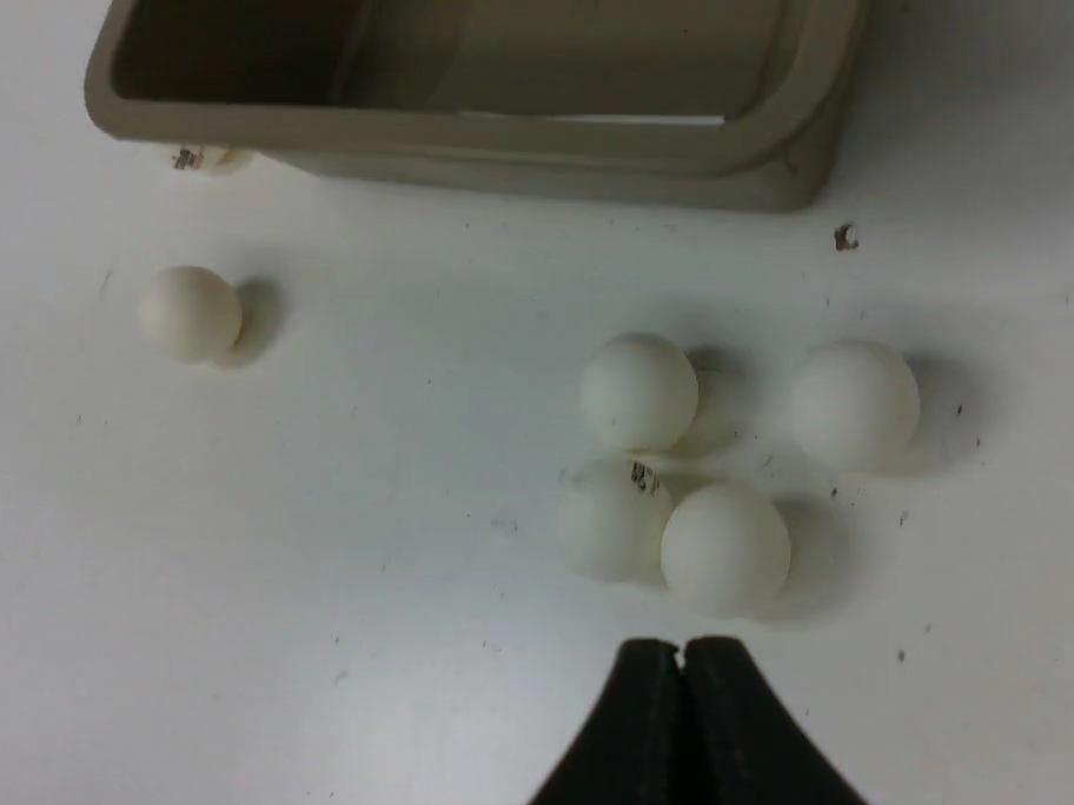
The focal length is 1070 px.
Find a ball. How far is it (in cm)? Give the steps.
Pixel: (723, 551)
Endpoints: (672, 589), (777, 510)
Size in pixels = √((777 - 672)² + (589 - 510)²) = 131 px
True size ≈ 4.0 cm
Depth = focal length · true size / size in pixels = 1070 · 4.0 / 131 = 32.7 cm
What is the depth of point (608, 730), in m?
0.09
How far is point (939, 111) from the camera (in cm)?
36.8
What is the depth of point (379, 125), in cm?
34.0
